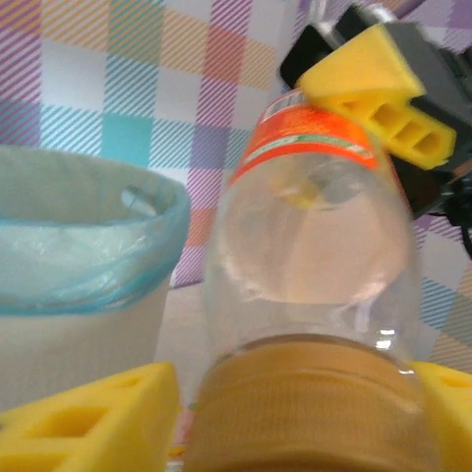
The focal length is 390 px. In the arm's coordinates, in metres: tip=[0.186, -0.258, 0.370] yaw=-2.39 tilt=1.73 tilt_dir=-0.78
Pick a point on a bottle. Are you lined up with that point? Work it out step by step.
Bottle: at (312, 246)
Spot straight below the gripper: (289, 383)
Offset right in the picture ≈ -0.003 m
Offset up in the picture ≈ 0.006 m
Picture right, in the arm's axes = (cos(yaw), sin(yaw)) = (cos(-2.39), sin(-2.39)) = (-0.731, -0.683)
Picture up, in the arm's axes = (-sin(yaw), cos(yaw)) = (0.683, -0.731)
Move = offset right × picture right + offset up × picture up = -0.003 × (-0.731, -0.683) + 0.006 × (0.683, -0.731) = (0.006, -0.002) m
New position = tip + move = (0.186, -0.258) + (0.006, -0.002) = (0.192, -0.260) m
Length of the move = √(0.006² + (-0.002)²) = 0.006 m
Lined up (within 0.02 m)? 0.006 < 0.02, so yes
